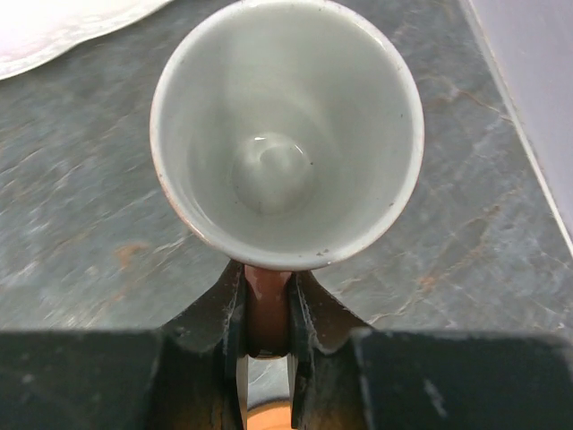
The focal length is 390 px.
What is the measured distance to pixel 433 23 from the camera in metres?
0.257

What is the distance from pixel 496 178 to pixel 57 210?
27.0 centimetres

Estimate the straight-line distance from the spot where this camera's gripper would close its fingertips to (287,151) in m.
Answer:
0.042

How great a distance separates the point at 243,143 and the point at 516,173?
0.207m

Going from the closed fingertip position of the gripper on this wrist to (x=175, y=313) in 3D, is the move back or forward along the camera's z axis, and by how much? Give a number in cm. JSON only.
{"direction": "forward", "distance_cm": 7.0}

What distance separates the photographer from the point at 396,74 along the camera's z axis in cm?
9.4

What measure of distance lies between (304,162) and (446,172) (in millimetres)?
147

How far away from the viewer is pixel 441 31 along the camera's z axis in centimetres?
25.7

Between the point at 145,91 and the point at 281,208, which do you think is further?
the point at 145,91

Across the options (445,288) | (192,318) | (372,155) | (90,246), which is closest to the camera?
(192,318)

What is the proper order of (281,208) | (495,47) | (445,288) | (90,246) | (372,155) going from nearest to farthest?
1. (372,155)
2. (281,208)
3. (90,246)
4. (445,288)
5. (495,47)

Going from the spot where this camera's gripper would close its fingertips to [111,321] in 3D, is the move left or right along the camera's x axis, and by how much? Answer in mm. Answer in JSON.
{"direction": "left", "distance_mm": 92}

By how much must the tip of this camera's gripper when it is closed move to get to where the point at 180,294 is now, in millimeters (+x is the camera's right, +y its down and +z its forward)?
(-55, 28, 71)

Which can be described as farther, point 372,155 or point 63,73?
point 63,73

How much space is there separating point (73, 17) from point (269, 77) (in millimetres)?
164

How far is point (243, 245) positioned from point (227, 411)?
3.6 cm

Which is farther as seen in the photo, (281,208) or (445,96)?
(445,96)

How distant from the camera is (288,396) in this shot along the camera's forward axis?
0.739 feet

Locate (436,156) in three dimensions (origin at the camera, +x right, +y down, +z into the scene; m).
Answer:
(0.096, -0.038, 0.250)

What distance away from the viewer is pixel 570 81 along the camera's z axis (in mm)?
260

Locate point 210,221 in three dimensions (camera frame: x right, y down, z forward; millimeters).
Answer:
(-19, 2, 95)

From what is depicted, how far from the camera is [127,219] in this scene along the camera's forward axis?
0.219 meters

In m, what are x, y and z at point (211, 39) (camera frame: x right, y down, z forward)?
(-0.018, -0.042, 0.093)

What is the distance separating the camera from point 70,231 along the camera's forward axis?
8.42 inches

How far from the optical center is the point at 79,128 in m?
0.218

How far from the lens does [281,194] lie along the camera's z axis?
0.140 metres
